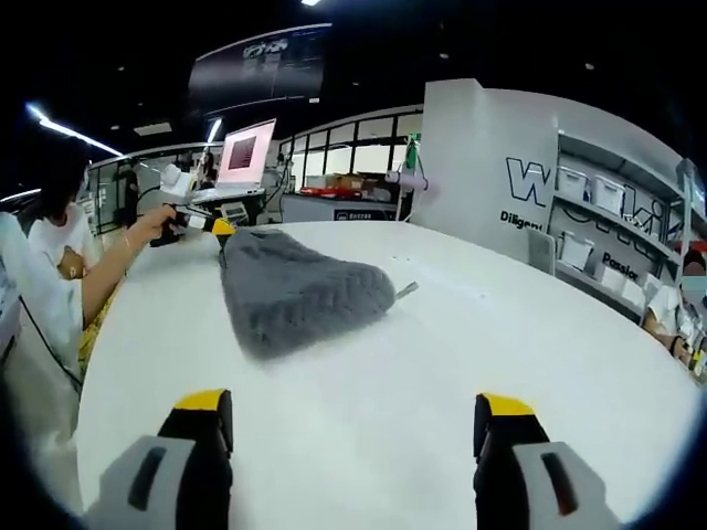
**Question:** Give the depth of point x=471, y=169 relative to the camera.
**Answer:** roughly 2.15 m

**Question:** 0.9 m — is point x=485, y=192 closer than that to the camera?
**Answer:** nope

**Question:** I wonder if point x=271, y=292 is further away from the camera than point x=492, y=207.
**Answer:** nope

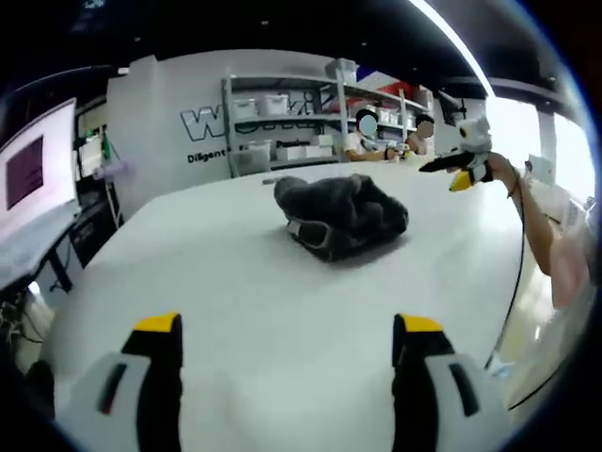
**Question:** Give the depth of point x=344, y=356 relative to the camera.
**Answer:** roughly 0.13 m

**Question:** 5 m — is point x=164, y=156 closer than that to the camera?
**Answer:** yep

**Question:** I wonder if point x=273, y=378 is further away from the camera than point x=155, y=162.
**Answer:** nope

